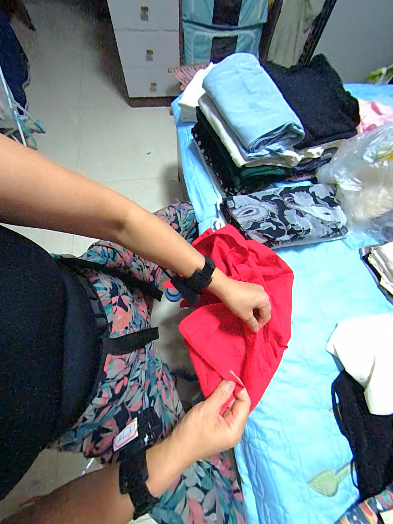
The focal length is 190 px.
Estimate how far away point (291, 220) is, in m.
0.477
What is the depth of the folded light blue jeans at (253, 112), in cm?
48.7
